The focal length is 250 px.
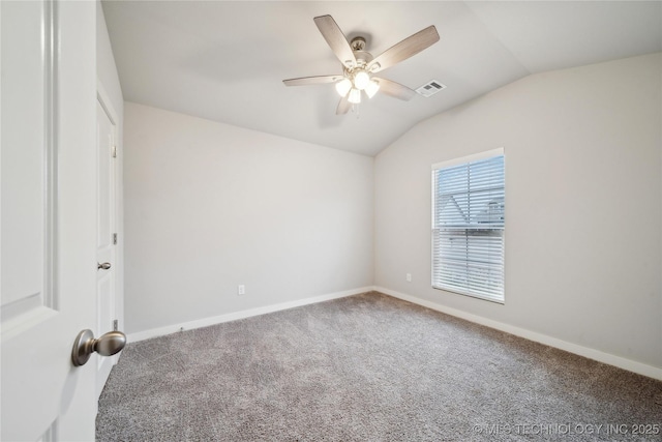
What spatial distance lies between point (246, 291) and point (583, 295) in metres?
3.48

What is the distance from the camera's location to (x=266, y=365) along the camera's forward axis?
2111 millimetres

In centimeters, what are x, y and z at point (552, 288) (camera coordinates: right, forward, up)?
(215, 244, -65)

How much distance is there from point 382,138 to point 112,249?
11.6ft

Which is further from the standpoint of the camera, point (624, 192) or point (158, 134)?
point (158, 134)

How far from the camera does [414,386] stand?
1856 millimetres

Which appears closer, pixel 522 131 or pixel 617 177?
pixel 617 177

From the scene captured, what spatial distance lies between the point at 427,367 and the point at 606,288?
5.53ft

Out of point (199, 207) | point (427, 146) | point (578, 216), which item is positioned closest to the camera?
point (578, 216)

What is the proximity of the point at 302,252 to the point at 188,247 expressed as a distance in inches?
57.7

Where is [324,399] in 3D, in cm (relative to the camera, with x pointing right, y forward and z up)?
(-5, 172, -121)

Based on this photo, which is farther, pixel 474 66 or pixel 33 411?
pixel 474 66

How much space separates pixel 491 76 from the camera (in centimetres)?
260

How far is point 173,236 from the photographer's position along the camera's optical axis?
9.07 feet

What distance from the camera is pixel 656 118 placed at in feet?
6.37

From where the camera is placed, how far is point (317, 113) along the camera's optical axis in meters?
3.12

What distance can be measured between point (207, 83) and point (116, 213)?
1.47 meters

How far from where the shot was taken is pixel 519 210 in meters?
2.67

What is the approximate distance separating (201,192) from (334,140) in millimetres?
1984

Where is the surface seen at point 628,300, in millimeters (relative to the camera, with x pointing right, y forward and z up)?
(2425, 2055, -649)

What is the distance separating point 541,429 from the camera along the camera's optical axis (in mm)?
1487

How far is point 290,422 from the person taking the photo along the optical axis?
1.52 m

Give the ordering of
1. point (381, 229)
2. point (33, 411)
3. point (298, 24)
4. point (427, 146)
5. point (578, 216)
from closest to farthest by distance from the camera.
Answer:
point (33, 411)
point (298, 24)
point (578, 216)
point (427, 146)
point (381, 229)
